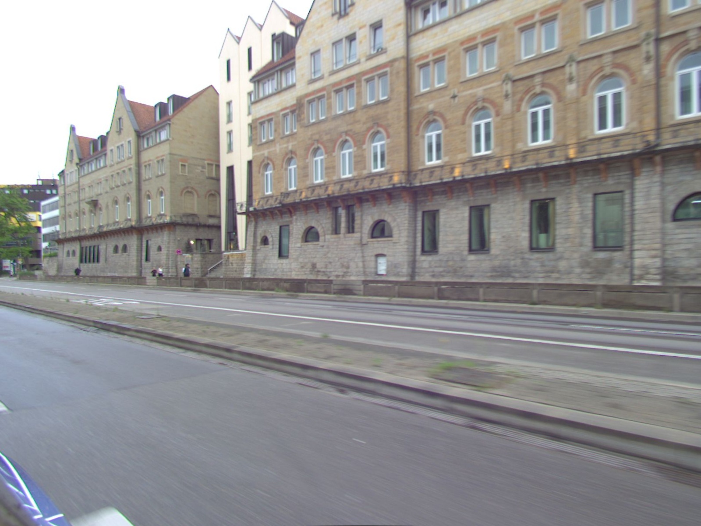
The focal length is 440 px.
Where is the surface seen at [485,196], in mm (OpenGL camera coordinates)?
(6695, 3212, -21347)

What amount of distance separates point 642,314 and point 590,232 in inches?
228

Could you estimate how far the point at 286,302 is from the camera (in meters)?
21.8

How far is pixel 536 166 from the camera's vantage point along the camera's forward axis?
1959cm

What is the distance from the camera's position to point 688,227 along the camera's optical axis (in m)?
15.7

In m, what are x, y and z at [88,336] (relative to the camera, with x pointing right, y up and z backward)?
(-6.29, -1.73, -10.77)

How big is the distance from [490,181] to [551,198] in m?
2.96

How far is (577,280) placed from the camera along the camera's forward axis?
18212 millimetres

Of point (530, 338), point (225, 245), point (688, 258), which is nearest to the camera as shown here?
point (530, 338)

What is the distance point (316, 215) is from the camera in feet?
94.3

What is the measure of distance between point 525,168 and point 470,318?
9.54 m

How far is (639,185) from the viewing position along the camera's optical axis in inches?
658

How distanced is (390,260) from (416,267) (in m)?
1.54

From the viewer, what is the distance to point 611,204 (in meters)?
17.6

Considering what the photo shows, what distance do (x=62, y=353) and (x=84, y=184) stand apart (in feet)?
209

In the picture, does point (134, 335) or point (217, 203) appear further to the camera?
point (217, 203)

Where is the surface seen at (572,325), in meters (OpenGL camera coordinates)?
(6.24, -1.68, -12.03)

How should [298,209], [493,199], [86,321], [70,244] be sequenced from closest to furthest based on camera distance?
[86,321] → [493,199] → [298,209] → [70,244]

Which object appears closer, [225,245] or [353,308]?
[353,308]

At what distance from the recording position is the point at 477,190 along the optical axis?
21.6 metres

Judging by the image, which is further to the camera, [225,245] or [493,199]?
[225,245]

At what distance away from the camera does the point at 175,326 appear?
419 inches

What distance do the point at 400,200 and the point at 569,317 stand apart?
11978 mm
